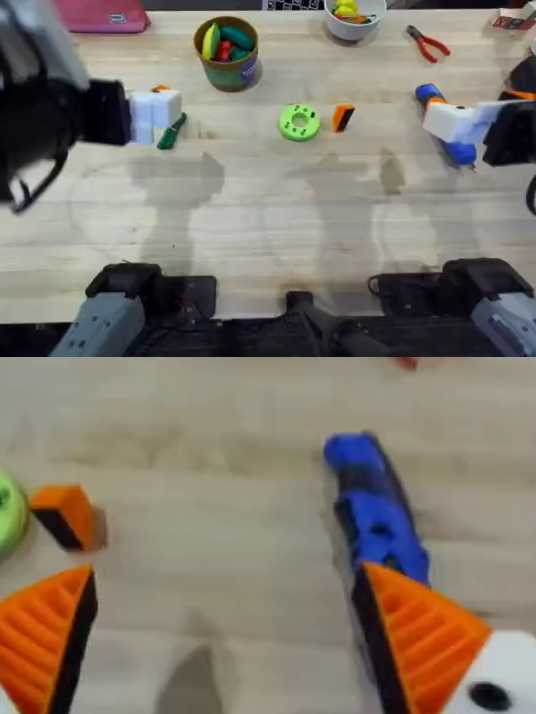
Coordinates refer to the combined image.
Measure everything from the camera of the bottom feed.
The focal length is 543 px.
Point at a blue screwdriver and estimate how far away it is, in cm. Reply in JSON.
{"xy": [374, 512], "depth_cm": 39.4}
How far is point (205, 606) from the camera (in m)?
0.408
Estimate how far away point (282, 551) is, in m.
0.424
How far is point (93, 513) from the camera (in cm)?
42.9
